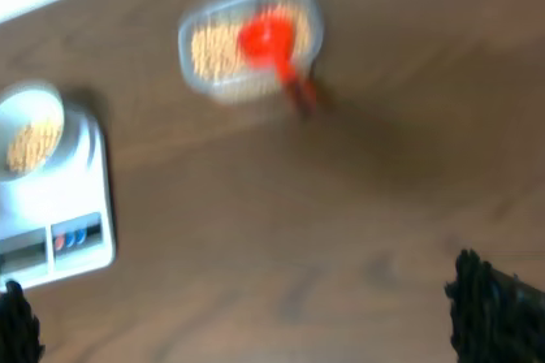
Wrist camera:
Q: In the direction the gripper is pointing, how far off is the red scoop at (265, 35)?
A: 42.7 centimeters
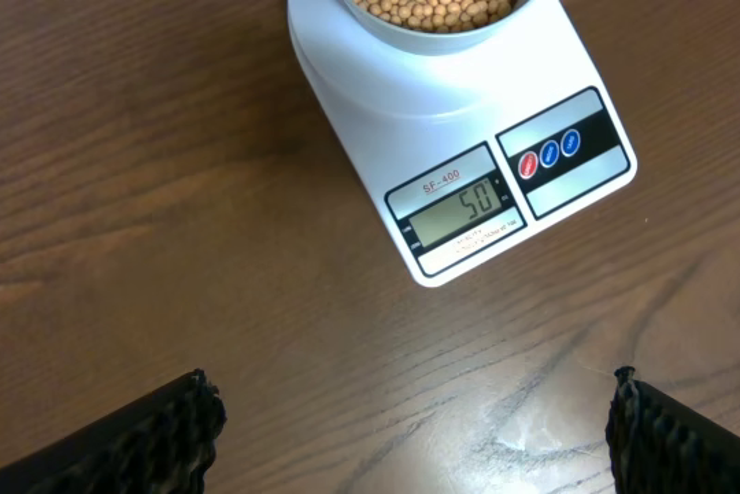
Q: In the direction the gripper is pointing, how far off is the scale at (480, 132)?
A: 18.7 centimeters
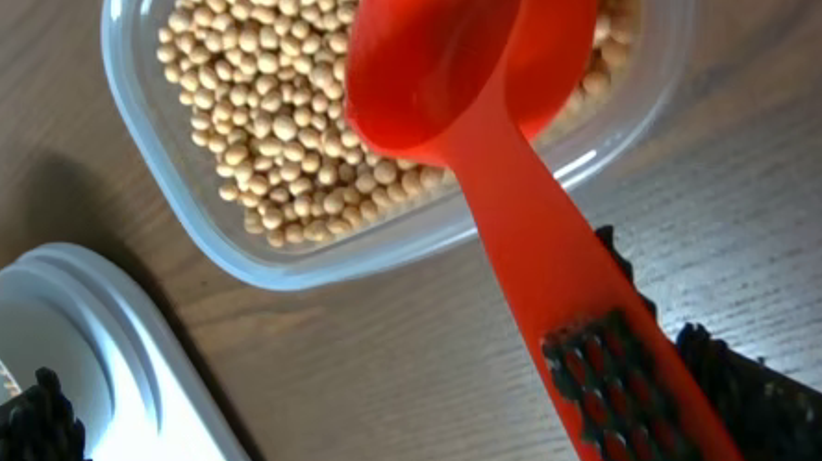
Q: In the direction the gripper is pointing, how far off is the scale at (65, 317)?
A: 18.8 centimeters
